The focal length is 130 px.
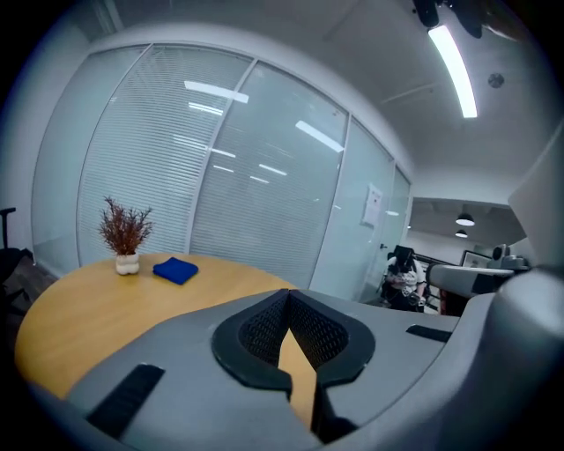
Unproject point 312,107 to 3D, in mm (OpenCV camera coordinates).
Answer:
(247, -1036, 937)

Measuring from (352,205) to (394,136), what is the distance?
158.3 centimetres

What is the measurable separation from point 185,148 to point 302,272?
4.278 ft

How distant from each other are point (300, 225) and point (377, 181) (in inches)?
48.75

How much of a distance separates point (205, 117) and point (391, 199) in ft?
7.718

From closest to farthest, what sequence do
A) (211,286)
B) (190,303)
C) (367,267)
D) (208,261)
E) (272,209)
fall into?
(190,303), (211,286), (208,261), (272,209), (367,267)

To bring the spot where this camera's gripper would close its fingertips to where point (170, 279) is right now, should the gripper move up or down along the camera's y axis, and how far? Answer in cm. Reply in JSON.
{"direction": "down", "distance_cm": 14.9}

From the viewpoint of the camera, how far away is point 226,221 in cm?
83.7

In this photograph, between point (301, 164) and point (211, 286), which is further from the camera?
point (301, 164)

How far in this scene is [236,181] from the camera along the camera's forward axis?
820 millimetres

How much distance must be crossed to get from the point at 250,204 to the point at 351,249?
46.68 inches

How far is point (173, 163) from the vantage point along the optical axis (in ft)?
2.085

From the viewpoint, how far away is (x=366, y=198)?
4.518 feet

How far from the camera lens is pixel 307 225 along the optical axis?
109.4cm

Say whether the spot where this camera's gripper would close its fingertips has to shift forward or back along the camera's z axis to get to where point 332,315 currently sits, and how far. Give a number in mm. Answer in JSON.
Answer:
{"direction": "back", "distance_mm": 43}

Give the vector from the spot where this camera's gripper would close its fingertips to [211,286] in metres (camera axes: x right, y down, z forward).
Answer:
(-0.293, 0.190, 0.350)

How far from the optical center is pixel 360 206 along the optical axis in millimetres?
1355

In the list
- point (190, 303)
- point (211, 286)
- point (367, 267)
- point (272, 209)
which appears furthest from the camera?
point (367, 267)

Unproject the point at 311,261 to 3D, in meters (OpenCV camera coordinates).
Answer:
(0.248, 0.331, 1.179)

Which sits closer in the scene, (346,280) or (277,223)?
(277,223)

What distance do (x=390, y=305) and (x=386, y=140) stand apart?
2.238 metres

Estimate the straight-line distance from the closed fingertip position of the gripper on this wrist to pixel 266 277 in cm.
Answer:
62.6

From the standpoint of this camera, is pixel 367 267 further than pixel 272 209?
Yes

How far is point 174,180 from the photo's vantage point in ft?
2.165

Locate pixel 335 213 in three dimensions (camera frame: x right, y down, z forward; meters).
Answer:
(0.479, -0.108, 1.205)

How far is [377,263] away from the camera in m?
1.747

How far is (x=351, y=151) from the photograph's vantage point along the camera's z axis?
3.876 ft
